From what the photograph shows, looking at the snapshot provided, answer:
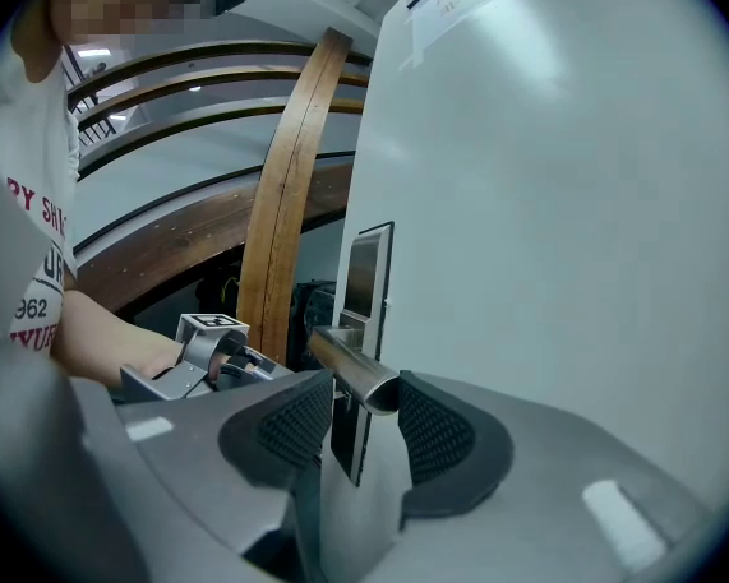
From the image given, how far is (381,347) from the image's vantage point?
0.203 m

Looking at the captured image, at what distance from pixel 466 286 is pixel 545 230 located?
6.5cm

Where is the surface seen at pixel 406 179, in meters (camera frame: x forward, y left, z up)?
(0.194, -0.047, 0.127)

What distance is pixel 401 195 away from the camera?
19.9 cm

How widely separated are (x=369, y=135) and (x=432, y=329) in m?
0.337

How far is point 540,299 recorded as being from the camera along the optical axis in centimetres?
8.6

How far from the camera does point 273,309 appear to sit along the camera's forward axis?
545 millimetres

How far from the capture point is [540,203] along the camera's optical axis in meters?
0.085

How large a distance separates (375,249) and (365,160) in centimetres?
18.4

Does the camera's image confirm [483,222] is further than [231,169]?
No

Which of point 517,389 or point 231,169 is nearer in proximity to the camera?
point 517,389

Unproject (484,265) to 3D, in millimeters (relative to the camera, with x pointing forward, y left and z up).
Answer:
(119, -83, 17)

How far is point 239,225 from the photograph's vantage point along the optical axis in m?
0.594

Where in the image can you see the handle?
(347, 362)

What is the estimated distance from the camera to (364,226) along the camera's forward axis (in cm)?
25.6

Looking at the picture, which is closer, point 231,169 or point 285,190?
point 285,190

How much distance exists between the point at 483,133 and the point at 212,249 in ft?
2.471

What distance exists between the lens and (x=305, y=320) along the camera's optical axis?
48.48 inches
